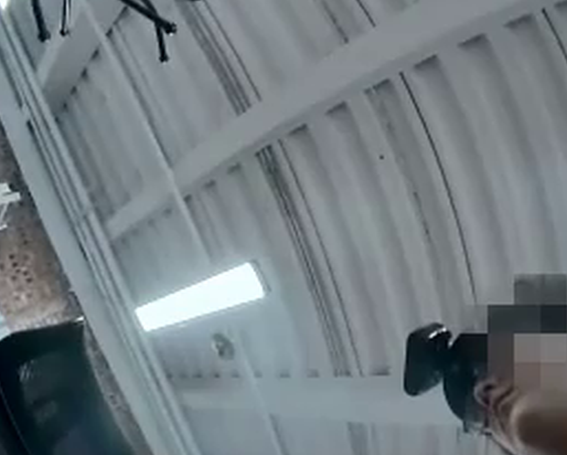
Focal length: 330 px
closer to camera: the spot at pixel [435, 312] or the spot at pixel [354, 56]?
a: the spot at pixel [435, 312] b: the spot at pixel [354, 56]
b
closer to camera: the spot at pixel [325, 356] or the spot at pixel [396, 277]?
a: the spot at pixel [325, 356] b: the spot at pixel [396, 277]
b
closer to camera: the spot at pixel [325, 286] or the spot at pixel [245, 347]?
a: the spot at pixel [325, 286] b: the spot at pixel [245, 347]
a
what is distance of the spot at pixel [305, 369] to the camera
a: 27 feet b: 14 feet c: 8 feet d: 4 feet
c
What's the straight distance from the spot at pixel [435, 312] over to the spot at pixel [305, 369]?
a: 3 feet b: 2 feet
a
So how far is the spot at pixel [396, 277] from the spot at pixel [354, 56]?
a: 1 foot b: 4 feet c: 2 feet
b
